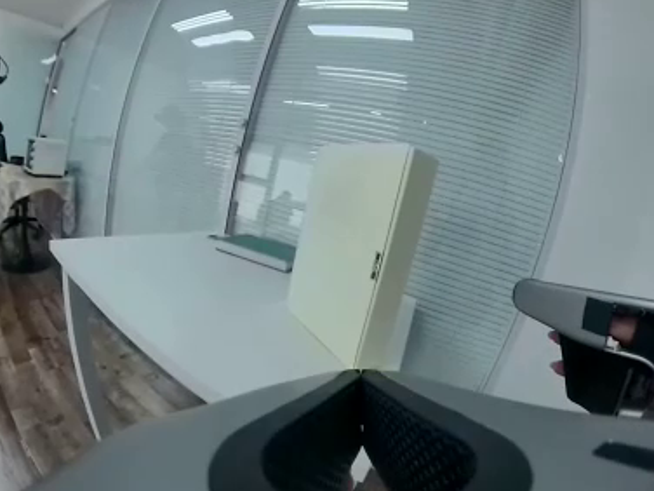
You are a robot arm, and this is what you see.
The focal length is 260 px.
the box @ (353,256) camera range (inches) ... 14.2
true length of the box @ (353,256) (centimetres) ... 30.5
